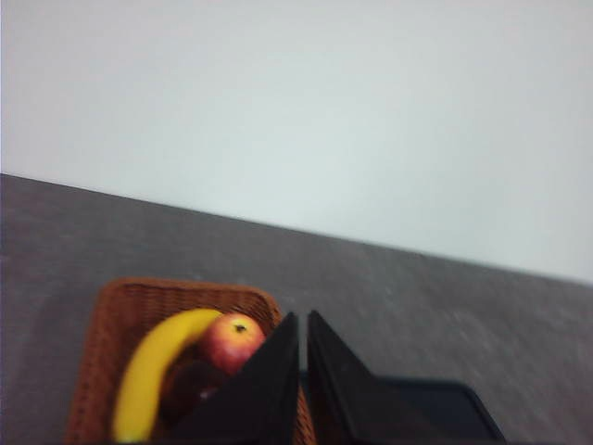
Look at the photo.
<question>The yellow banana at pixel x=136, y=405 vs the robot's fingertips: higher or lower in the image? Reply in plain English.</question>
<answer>In the image, the yellow banana at pixel x=136, y=405 appears lower than the robot's fingertips.</answer>
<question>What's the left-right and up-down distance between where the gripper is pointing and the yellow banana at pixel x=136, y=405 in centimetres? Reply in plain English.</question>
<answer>The in-plane displacement between the gripper axis and the yellow banana at pixel x=136, y=405 amounts to 14.1 centimeters to the left and 19.7 centimeters down.</answer>
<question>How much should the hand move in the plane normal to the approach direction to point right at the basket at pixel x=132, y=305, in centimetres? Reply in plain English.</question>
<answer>To center the basket at pixel x=132, y=305 on the tool axis, the gripper moves 18.9 centimeters to the left and 17.7 centimeters down.</answer>
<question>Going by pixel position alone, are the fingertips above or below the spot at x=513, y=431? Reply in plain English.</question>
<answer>The fingertips appear above the spot at x=513, y=431 in the frame.</answer>
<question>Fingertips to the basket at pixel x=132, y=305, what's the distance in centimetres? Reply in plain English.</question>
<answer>The distance from the fingertips to the basket at pixel x=132, y=305 is 39.5 centimeters.</answer>
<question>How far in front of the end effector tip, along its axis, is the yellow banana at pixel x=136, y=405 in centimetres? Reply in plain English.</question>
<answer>To be level with the yellow banana at pixel x=136, y=405, the gripper must still advance 17.4 centimeters.</answer>
